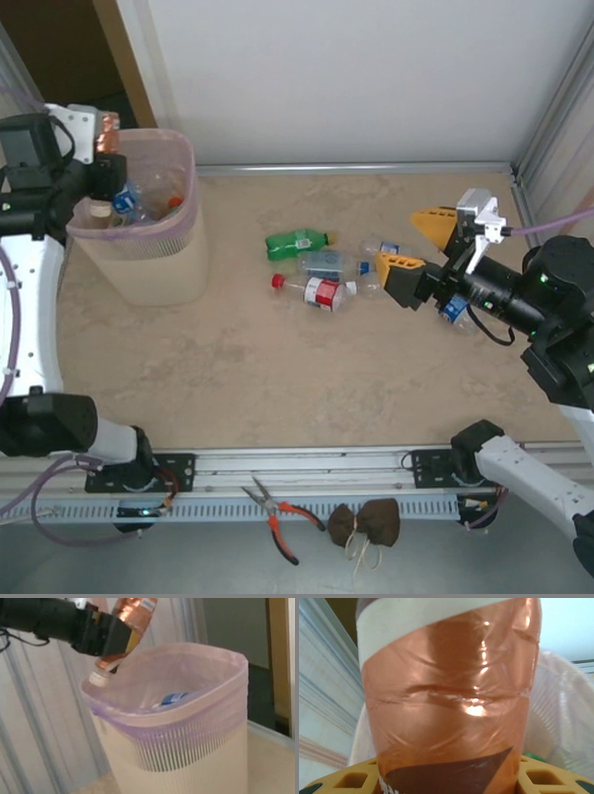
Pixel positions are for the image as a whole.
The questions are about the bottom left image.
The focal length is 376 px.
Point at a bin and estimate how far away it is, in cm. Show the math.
Pixel: (189, 786)
Edges: (103, 750), (246, 750)
Span in the image = 246 − 103 = 143 px
True span ≈ 24.4 cm
Depth = focal length × true span ÷ span in the image = 376 × 24.4 ÷ 143 = 64.2 cm
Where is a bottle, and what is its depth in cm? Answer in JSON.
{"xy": [129, 616], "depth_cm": 55.2}
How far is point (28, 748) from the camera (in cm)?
85.0
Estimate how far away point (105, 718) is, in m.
0.553
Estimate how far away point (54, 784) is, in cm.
91.2
